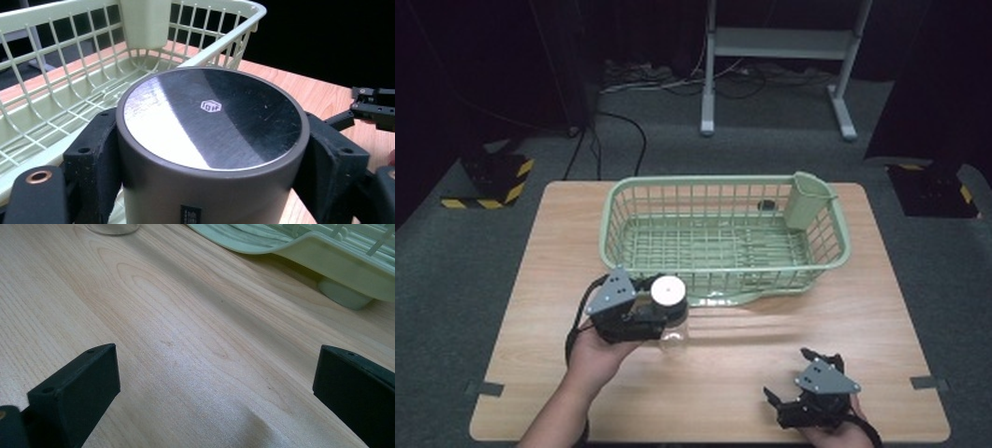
The depth of the spot at <291, 198> is 11 inches.
The camera is separated from the spot at <59, 75> by 19 inches.
Looking through the camera, the spot at <83, 98> is about 14 inches away.
The depth of the spot at <92, 4> is 14 inches.
The vector from the spot at <123, 24> to the spot at <92, 183> has a length of 15 inches.
